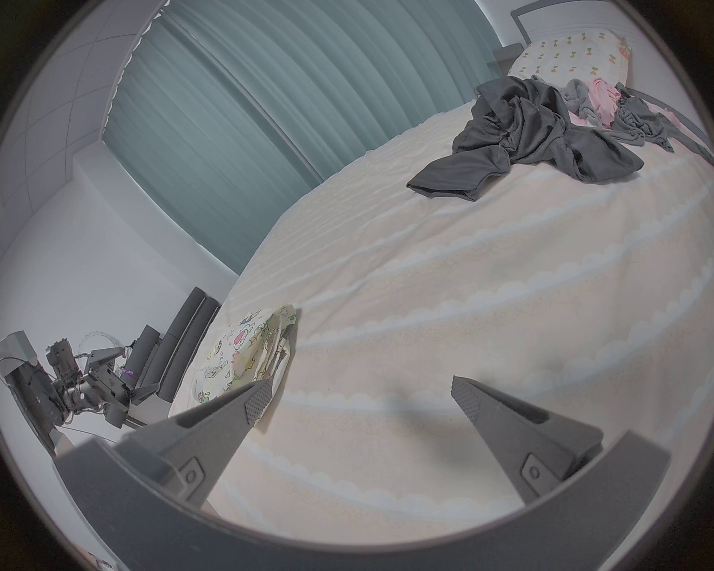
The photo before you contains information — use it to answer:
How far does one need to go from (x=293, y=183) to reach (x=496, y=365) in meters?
1.692

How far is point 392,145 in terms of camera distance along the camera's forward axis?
30.28 inches

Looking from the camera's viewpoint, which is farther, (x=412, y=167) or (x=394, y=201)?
(x=412, y=167)

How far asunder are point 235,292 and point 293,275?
476 millimetres

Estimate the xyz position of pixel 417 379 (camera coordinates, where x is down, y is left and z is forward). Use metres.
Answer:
(0.075, -0.049, 0.142)

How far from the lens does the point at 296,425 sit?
0.173 meters

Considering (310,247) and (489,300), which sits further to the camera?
(310,247)

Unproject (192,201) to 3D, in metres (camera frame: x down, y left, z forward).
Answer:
(-0.860, 1.666, 1.482)

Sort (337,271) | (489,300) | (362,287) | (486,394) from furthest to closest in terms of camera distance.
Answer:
(337,271) > (362,287) > (489,300) > (486,394)

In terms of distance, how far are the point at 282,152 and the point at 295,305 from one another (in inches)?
56.64

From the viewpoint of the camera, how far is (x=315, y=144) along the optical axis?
1.176 m

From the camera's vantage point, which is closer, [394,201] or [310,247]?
[394,201]

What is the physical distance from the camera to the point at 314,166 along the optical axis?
1300mm

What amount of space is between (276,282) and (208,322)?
6.210ft

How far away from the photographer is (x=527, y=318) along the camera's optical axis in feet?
0.378

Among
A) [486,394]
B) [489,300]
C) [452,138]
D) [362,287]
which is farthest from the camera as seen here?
[452,138]

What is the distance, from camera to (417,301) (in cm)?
18.9

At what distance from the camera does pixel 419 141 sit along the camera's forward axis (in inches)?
22.35

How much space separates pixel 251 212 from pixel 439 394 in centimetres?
200.2

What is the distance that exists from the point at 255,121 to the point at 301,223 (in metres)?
1.123

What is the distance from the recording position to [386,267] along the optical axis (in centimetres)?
24.6

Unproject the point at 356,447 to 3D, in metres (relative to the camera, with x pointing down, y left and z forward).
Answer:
(0.132, 0.000, 0.129)

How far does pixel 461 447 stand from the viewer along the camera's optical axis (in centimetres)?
9.2
